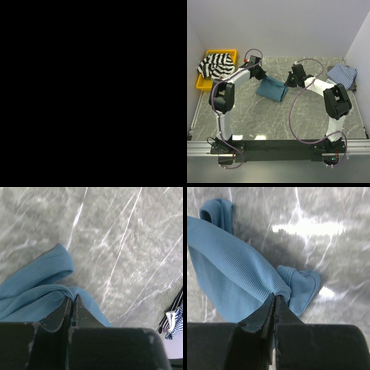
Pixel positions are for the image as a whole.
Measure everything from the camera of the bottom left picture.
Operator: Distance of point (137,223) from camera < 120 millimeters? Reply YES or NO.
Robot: NO
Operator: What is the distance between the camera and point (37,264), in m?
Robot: 0.18 meters, roughly.
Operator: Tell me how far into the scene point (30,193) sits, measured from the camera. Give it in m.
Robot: It's 0.15 meters away.
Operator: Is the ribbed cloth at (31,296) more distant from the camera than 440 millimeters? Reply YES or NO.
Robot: NO
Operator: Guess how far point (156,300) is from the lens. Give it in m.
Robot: Roughly 0.45 meters.
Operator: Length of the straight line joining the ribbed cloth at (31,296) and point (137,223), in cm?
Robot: About 21 centimeters.
